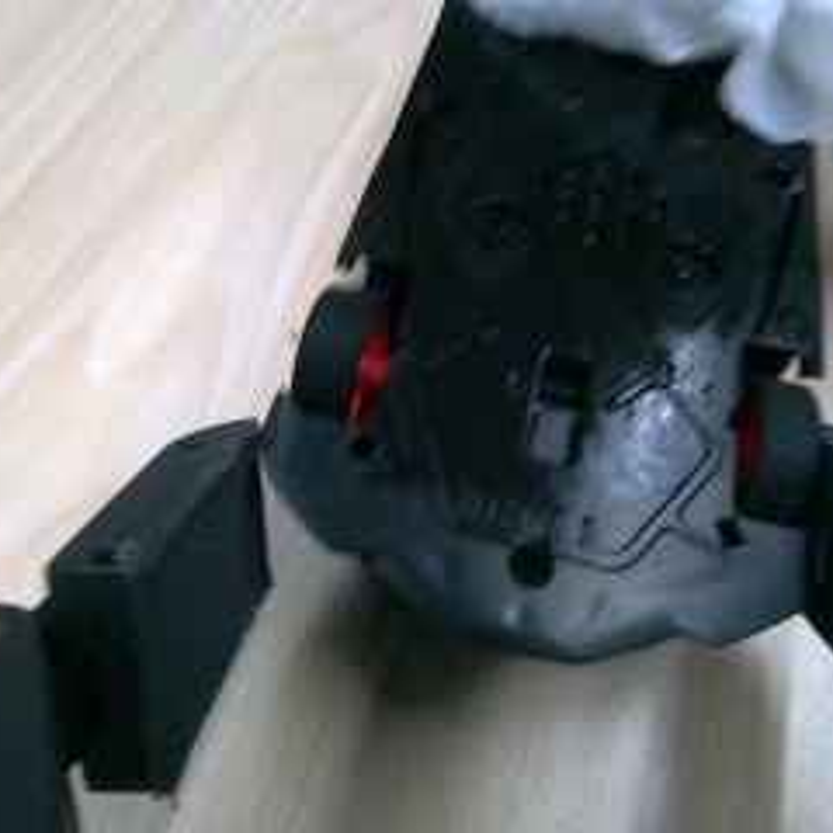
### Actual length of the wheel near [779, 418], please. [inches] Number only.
0.6

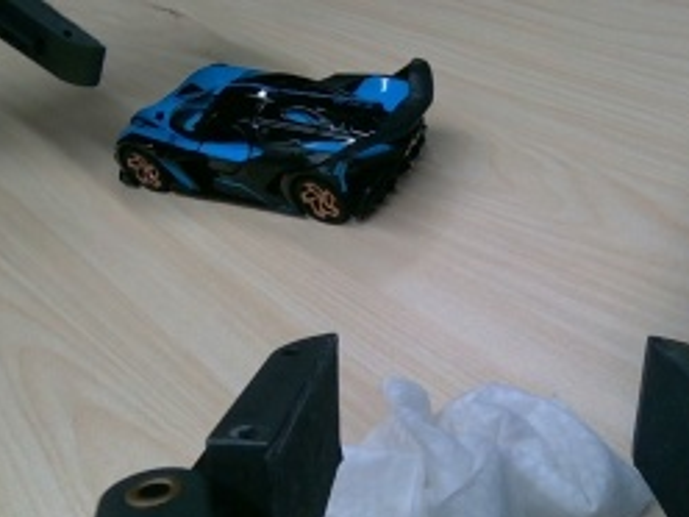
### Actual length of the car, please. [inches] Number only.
5.1

